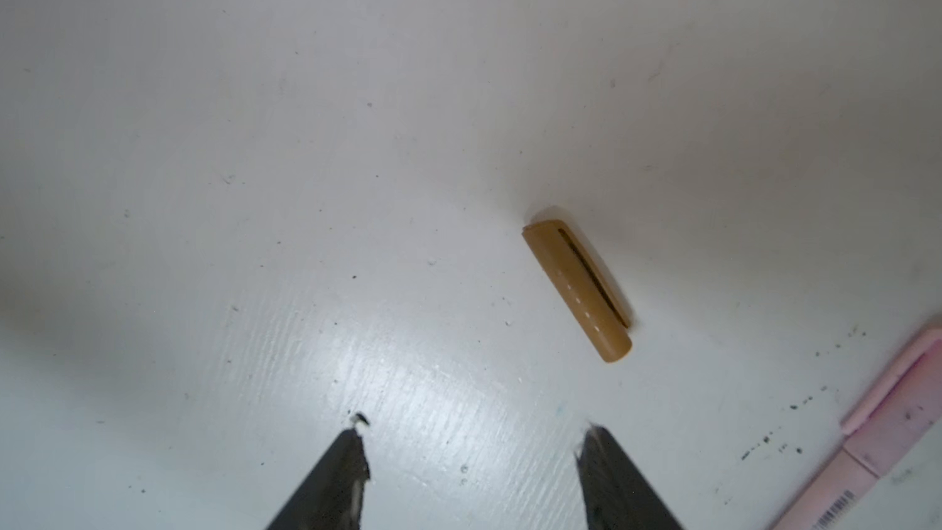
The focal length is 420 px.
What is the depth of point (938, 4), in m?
0.147
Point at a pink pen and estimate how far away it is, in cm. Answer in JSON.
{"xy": [872, 454], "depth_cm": 15.3}
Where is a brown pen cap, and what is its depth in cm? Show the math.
Location: (576, 291)
Edges: (540, 222), (627, 353)
Size in the image = √((627 − 540)² + (353 − 222)²) = 157 px
Physical size ≈ 5.6 cm
Depth = focal length × physical size / size in the image = 420 × 5.6 / 157 = 15.0 cm
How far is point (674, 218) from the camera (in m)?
0.163
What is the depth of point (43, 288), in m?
0.199
